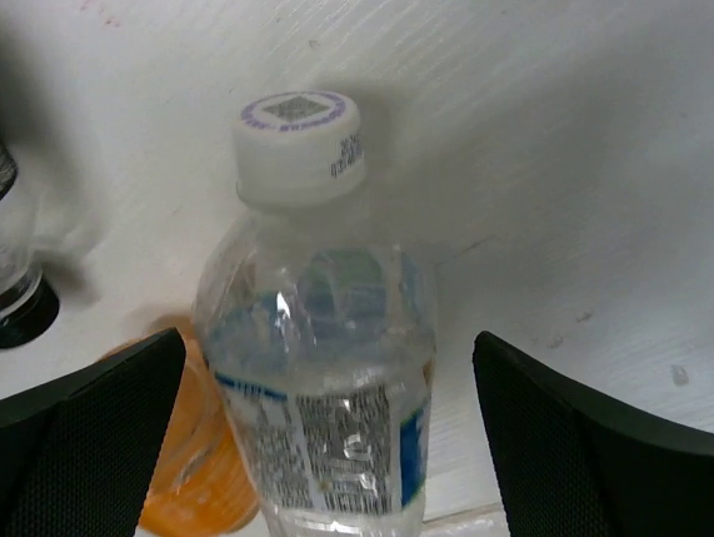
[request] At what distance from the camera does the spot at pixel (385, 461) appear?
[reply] 14.1 centimeters.
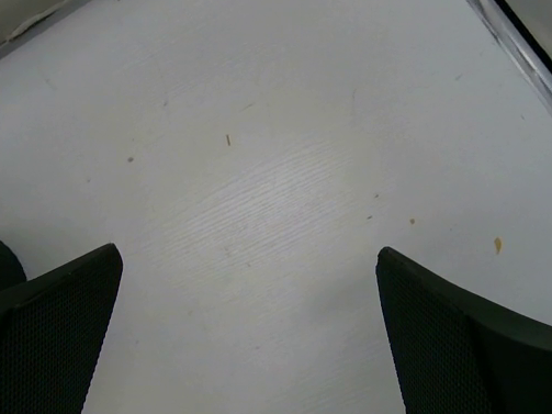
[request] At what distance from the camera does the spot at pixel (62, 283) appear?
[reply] 10.7 centimeters.
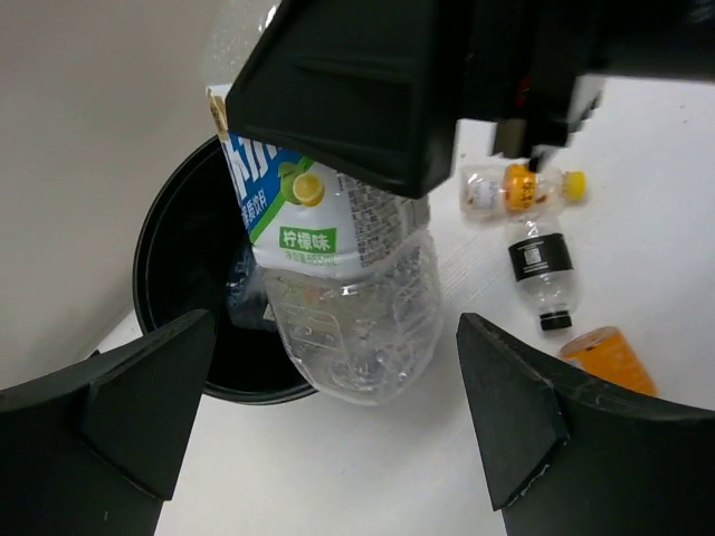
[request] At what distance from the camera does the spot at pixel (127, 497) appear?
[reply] 9.6 centimeters.
